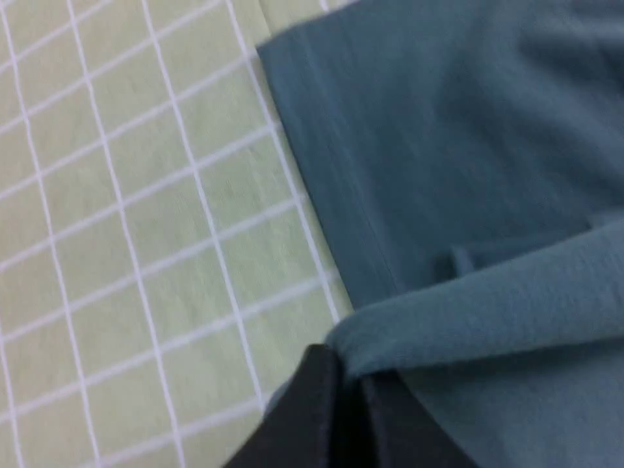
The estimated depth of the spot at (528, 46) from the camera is 24.3cm.
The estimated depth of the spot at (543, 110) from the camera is 23.6cm.
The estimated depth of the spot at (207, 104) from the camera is 30.9cm.
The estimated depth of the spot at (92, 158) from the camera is 33.1cm.
